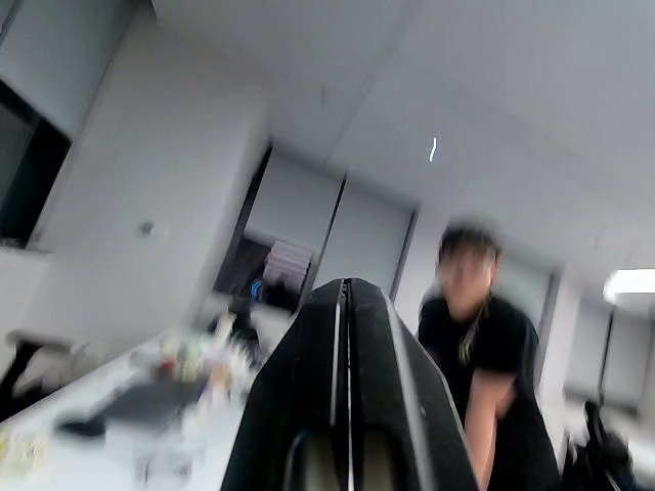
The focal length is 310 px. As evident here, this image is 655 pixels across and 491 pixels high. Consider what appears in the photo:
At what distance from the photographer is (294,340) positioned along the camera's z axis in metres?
0.068

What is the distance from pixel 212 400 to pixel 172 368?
180 mm

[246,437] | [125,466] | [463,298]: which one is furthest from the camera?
[463,298]

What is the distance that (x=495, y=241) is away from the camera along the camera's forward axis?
37.87 inches

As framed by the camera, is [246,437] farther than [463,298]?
No

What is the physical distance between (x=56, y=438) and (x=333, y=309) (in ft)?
2.625

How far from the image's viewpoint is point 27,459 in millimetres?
476

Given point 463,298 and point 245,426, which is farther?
point 463,298

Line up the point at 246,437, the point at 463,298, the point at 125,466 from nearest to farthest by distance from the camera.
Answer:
the point at 246,437, the point at 125,466, the point at 463,298

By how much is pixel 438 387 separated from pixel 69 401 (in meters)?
0.973

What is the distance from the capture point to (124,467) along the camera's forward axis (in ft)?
1.874

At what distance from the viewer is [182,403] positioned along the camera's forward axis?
0.771m

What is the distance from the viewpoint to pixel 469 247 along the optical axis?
0.940 meters

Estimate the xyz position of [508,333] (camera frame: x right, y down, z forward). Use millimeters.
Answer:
(487, 194, 897)

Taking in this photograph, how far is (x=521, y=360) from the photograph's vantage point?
874 mm

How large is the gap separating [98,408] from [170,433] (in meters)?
0.173

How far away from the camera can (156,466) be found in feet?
1.977

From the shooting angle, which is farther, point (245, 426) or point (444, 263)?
point (444, 263)

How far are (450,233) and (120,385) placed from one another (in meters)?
1.096

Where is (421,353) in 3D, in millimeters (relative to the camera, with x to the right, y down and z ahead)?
(18, 18, 66)

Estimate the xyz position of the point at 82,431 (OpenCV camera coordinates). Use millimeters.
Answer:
(-506, 325, 611)

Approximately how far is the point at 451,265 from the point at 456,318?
181 millimetres

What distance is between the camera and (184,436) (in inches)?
29.59
